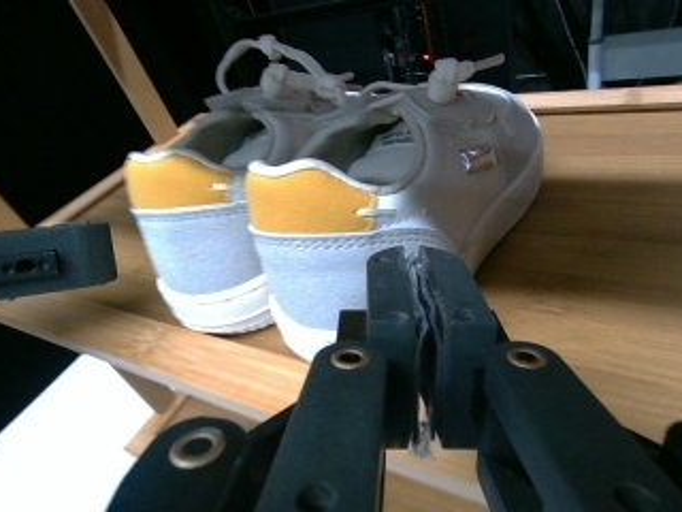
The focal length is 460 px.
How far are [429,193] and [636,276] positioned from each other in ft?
0.264

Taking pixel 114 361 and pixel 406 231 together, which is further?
pixel 114 361

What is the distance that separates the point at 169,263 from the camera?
0.168m

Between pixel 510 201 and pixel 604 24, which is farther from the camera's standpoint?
pixel 604 24

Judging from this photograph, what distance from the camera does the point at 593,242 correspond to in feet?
0.542

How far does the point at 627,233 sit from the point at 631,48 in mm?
1657

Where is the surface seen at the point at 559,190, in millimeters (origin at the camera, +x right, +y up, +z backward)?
(95, 28, -194)

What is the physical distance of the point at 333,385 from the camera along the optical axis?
63mm

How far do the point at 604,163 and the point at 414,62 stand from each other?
1.900m

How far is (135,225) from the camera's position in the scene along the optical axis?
0.285 meters

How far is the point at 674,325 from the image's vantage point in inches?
5.11

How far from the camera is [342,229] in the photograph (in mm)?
124

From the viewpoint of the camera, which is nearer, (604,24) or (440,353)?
(440,353)

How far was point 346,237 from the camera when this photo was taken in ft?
0.407

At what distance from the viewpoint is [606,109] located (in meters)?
0.231

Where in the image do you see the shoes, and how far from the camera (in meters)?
(346, 214), 0.123 meters

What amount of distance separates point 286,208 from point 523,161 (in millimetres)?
104

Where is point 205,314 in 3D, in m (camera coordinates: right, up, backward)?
(-0.049, -0.022, -0.174)
